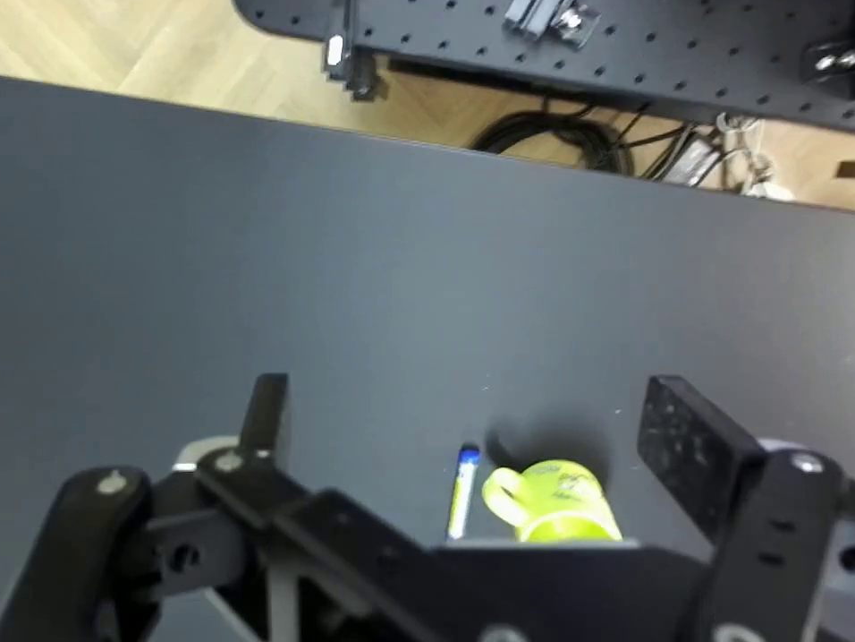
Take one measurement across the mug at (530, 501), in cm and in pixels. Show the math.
True span ≈ 10.4 cm
Endpoints: (486, 503), (606, 499)
Span in the image = √((606 - 486)² + (503 - 499)²) = 120 px
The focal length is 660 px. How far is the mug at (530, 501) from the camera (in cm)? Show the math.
Distance = focal length · true span / span in the image = 660 · 10.4 / 120 = 57.2 cm
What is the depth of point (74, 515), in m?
0.100
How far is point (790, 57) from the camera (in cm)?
48.2
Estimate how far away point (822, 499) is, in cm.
10.4
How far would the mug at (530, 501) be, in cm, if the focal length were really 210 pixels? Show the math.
Distance = focal length · true span / span in the image = 210 · 10.4 / 120 = 18.2 cm
